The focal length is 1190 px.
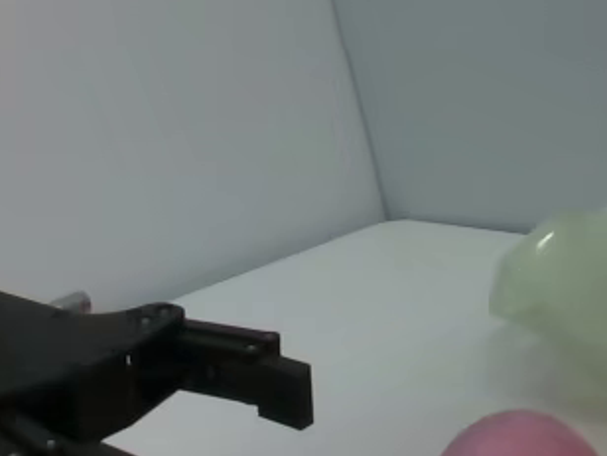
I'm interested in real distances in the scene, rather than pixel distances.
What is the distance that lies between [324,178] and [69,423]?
2.117 ft

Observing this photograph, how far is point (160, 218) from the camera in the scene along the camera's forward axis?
0.962 metres

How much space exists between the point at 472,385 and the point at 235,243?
0.407m

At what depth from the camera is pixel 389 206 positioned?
3.401 ft

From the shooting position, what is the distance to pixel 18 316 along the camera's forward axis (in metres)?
0.428

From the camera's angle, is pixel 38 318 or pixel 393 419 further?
pixel 393 419

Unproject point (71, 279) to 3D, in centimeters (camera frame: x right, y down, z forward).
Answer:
(-17.9, 3.9, 94.0)

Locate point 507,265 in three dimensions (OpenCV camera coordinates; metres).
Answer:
(0.108, 0.020, 0.631)

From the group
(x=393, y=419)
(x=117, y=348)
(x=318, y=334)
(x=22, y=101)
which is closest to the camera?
(x=117, y=348)

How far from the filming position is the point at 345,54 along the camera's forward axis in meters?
1.008

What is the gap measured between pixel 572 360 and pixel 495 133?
34.2cm

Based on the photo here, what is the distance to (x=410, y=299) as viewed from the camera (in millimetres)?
793

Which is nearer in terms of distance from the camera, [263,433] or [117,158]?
[263,433]

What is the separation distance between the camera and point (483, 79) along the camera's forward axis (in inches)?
33.81

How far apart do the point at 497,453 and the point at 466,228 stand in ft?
1.796

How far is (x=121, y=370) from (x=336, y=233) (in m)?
0.637

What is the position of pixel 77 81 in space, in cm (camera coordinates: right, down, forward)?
(-17.3, -11.2, 92.0)

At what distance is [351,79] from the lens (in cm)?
101.4

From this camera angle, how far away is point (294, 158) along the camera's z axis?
1.003 meters

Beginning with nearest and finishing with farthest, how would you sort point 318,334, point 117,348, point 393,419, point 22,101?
point 117,348, point 393,419, point 318,334, point 22,101

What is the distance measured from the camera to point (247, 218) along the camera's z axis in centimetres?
99.2
